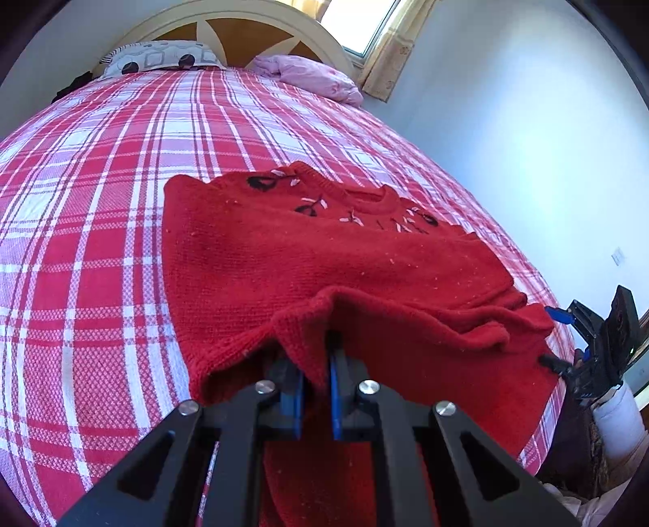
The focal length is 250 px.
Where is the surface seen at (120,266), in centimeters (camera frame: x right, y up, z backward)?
(-12.0, 0.7, -11.7)

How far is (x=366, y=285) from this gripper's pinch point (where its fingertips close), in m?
0.044

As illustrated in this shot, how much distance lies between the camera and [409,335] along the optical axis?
123 mm

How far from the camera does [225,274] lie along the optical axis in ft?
0.394

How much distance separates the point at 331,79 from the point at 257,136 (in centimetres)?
102.7

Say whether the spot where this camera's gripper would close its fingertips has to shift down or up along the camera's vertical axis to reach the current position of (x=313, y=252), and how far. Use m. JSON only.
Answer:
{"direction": "up", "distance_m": 0.049}

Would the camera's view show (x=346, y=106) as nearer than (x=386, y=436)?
No

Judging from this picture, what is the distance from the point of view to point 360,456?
0.302ft

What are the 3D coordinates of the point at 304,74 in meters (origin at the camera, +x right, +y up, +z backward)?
(-0.057, 0.930, -0.862)

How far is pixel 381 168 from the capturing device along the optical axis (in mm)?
405

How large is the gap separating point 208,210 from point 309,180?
5.05 inches

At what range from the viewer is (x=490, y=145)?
1.288 metres

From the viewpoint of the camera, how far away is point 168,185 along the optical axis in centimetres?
13.6

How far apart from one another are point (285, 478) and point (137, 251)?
152 millimetres

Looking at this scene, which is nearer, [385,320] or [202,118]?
[385,320]

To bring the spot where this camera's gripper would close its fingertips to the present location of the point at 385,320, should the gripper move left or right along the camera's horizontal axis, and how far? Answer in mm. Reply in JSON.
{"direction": "right", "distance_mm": 33}

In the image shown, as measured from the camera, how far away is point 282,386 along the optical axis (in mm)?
75

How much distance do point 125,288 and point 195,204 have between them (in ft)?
0.213

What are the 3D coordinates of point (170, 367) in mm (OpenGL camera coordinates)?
(-69, -43, -97)

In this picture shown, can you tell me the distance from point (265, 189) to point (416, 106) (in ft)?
6.709

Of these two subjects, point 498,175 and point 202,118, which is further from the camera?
point 498,175

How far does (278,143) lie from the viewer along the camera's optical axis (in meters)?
0.309

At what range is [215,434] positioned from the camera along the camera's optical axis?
0.196 ft

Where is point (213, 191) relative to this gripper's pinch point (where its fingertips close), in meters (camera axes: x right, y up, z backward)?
(-0.069, 0.092, -0.019)

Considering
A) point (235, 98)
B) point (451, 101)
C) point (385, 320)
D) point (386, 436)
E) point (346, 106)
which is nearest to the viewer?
point (386, 436)

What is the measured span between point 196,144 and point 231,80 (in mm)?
670

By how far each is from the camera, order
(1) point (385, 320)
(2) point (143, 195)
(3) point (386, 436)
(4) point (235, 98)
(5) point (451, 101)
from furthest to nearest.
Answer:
1. (5) point (451, 101)
2. (4) point (235, 98)
3. (2) point (143, 195)
4. (1) point (385, 320)
5. (3) point (386, 436)
